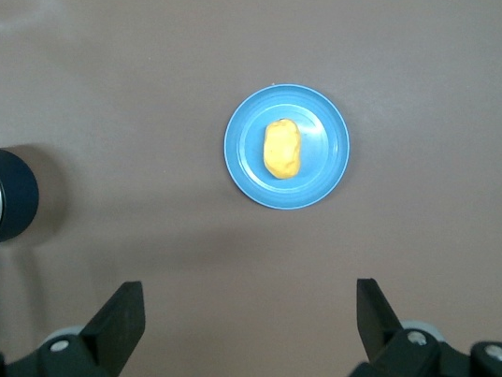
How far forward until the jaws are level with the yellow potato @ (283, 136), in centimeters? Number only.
38.6
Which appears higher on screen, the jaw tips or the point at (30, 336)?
the jaw tips
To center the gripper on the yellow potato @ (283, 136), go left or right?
right
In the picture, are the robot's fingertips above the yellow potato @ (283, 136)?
no
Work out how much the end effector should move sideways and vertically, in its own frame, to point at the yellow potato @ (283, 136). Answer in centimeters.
2.8 to the right, then 4.2 up
